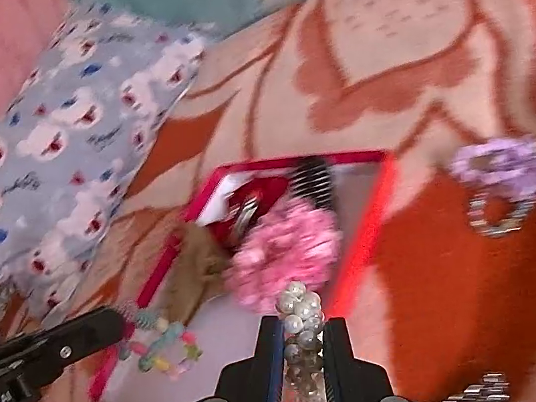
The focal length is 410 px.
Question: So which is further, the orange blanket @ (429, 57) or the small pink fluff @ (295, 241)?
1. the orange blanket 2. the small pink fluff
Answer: 1

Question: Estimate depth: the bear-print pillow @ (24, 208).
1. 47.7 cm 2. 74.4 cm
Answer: 1

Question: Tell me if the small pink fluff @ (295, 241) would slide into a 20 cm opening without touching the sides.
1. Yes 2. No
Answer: 1

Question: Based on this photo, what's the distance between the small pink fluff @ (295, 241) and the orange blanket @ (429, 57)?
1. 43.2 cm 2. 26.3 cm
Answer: 2

